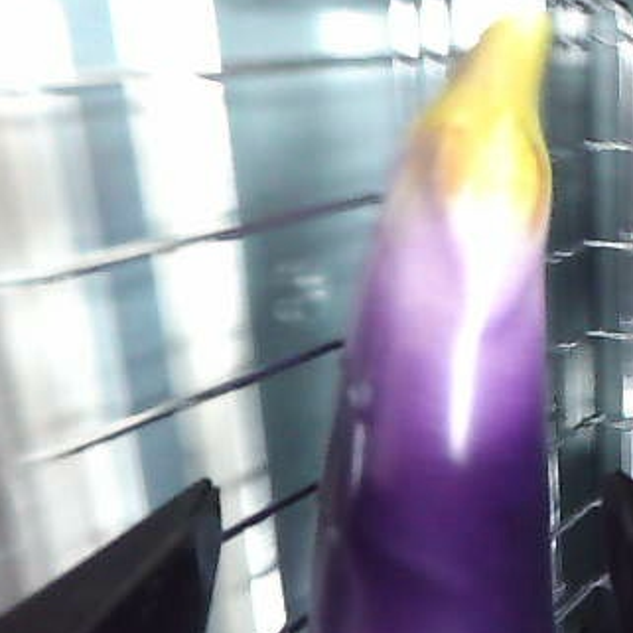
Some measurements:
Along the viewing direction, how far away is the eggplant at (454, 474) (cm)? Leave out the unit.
9.8
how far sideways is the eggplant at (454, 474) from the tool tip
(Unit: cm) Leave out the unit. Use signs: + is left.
-0.4
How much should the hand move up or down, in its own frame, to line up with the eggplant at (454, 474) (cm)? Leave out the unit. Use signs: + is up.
+1.8
